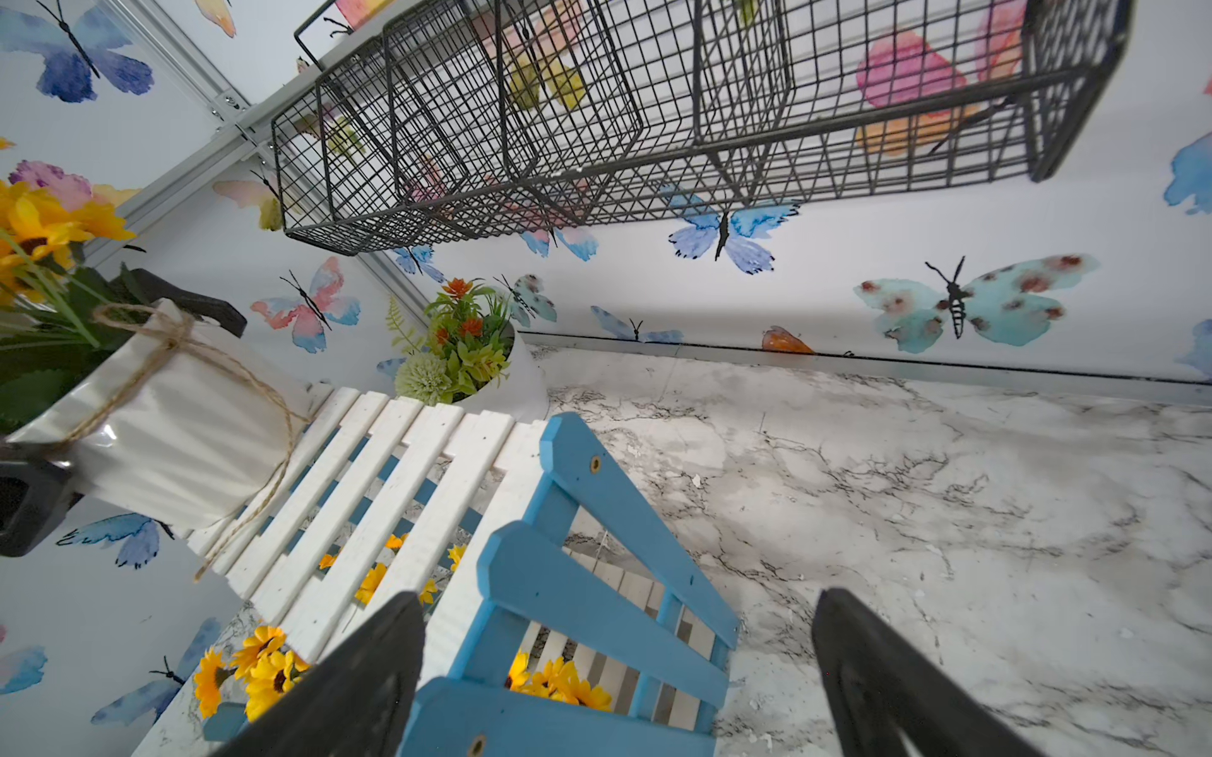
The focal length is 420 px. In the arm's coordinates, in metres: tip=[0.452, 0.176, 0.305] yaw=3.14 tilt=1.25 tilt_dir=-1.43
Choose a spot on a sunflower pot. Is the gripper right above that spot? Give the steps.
Sunflower pot: pixel (183, 453)
Spot straight below the gripper: (775, 745)
Gap right in the picture ≈ -0.213 m
Gap up in the picture ≈ 0.082 m
Picture right, in the arm's axes = (cos(yaw), sin(yaw)) = (cos(3.14), sin(3.14)) = (-1.000, 0.002)
Picture up, in the arm's axes = (-sin(yaw), cos(yaw)) = (-0.002, -1.000)
Move = gap right × picture right + gap up × picture up = -0.213 × (-1.000, 0.002) + 0.082 × (-0.002, -1.000) = (0.213, -0.082) m
New position = tip + move = (0.452, 0.176) + (0.213, -0.082) = (0.665, 0.094) m
Distance to move = √(0.213² + (-0.082)²) = 0.228 m
Lined up (within 0.02 m)? 0.228 ≥ 0.02, so no
